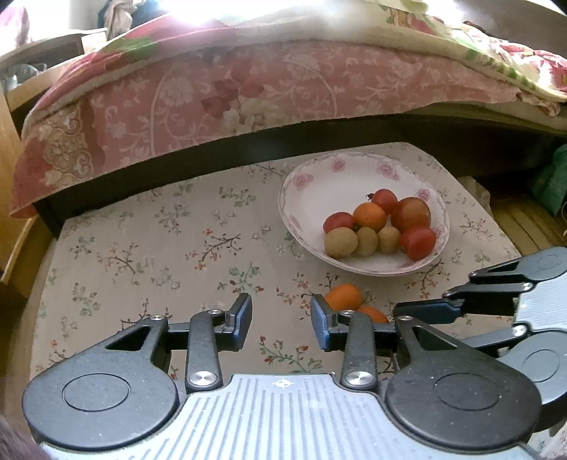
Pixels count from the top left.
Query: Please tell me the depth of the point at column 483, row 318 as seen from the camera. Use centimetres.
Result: 20.0 cm
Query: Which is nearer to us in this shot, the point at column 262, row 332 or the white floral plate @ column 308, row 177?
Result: The point at column 262, row 332
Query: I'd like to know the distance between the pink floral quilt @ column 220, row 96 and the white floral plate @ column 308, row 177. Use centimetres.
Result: 15.1 cm
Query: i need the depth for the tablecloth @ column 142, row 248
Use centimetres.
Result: 26.9 cm
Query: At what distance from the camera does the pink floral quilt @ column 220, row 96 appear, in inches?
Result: 11.3 in
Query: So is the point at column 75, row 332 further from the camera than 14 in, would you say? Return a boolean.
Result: False
